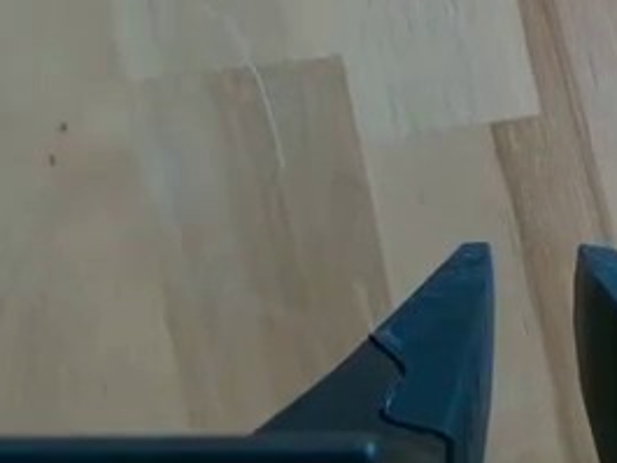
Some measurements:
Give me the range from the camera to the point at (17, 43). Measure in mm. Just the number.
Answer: 157
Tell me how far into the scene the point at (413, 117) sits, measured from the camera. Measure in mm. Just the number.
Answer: 166
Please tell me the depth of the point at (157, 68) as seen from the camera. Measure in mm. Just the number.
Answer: 160
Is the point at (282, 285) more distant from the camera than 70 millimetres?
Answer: Yes.
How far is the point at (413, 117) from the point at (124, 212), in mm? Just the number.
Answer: 62
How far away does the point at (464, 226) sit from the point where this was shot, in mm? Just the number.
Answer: 167
